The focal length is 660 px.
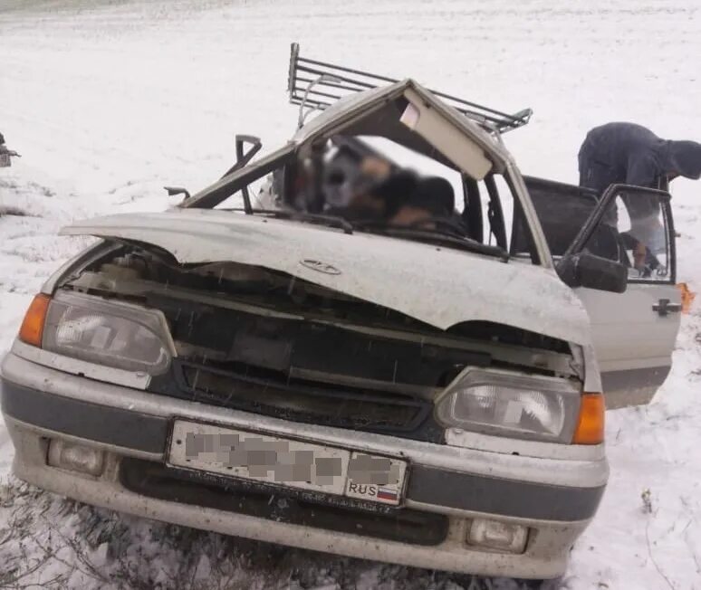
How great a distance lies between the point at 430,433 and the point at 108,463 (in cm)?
97

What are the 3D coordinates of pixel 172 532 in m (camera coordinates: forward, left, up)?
(2.45, 0.66, -0.88)

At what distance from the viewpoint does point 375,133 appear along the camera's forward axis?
3312mm

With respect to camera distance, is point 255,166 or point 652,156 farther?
point 652,156

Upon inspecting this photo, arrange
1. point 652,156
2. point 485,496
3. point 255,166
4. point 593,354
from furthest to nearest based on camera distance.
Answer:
point 652,156 → point 255,166 → point 593,354 → point 485,496

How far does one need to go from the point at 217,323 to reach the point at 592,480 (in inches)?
50.2

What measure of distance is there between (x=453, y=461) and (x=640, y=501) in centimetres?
178

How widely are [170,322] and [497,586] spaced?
151 centimetres

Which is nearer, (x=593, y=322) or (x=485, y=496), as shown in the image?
(x=485, y=496)

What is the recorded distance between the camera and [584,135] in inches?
531

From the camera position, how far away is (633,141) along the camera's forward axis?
5551mm

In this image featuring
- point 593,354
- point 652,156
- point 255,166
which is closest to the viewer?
point 593,354

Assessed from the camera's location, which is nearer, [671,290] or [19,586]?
[19,586]

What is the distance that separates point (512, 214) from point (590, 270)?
840 millimetres

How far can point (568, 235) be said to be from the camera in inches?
156

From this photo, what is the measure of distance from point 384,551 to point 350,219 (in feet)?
4.96

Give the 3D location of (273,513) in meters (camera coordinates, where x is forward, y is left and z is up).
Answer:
(1.94, 0.22, -0.64)

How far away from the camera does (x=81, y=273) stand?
230cm

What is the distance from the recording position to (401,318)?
90.0 inches

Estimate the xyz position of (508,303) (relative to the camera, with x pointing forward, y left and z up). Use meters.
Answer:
(1.90, -0.45, -0.02)

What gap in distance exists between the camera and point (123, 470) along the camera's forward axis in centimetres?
200

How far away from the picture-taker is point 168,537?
7.97ft

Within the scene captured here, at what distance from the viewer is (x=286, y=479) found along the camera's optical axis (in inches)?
73.7
